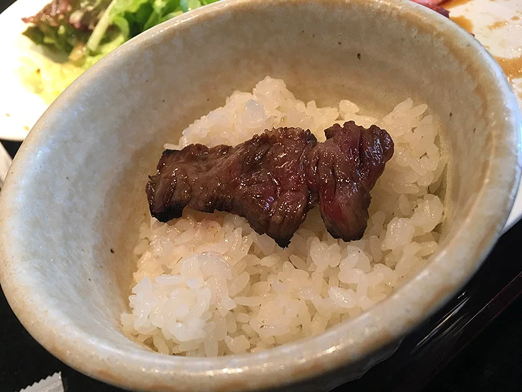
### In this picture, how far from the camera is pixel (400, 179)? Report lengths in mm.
181 mm.

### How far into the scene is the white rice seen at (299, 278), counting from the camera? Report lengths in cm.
17.3 cm.

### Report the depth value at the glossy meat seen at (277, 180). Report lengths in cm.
18.0 cm.

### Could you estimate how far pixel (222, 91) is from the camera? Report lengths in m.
0.214 m.

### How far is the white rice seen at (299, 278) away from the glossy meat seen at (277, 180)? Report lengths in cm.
2.6 cm.

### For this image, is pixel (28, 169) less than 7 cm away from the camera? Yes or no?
No.

